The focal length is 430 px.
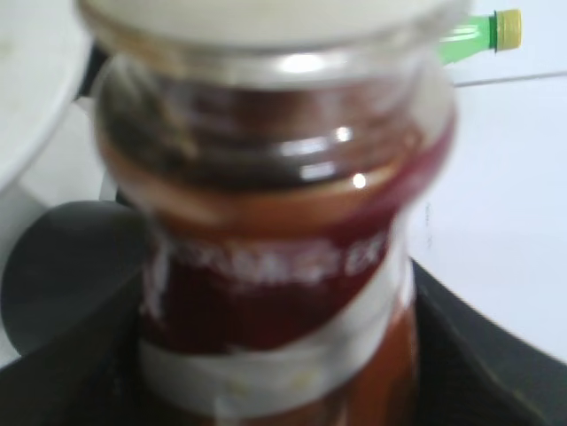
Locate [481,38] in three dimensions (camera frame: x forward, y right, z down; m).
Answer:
(0.234, 0.105, -0.084)

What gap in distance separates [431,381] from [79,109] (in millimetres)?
221

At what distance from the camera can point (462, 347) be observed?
7.6cm

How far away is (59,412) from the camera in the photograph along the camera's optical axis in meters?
0.061

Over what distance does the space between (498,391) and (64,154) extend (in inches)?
8.71

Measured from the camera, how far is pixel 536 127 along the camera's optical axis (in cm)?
29.1

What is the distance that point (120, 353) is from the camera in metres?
0.081

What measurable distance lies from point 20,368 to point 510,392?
74 mm

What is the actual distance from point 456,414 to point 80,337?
69mm

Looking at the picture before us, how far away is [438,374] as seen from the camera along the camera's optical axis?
3.34 inches

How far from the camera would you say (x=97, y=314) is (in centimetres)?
8.6

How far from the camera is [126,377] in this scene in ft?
0.279

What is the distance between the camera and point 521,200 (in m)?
0.298

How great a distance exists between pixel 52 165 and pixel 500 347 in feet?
0.701

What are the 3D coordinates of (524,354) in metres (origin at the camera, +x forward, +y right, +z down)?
(0.072, 0.039, 0.026)

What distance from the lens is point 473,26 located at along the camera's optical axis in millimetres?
236

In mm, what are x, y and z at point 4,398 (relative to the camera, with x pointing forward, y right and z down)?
(62, -40, 29)

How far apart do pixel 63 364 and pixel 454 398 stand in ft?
0.223
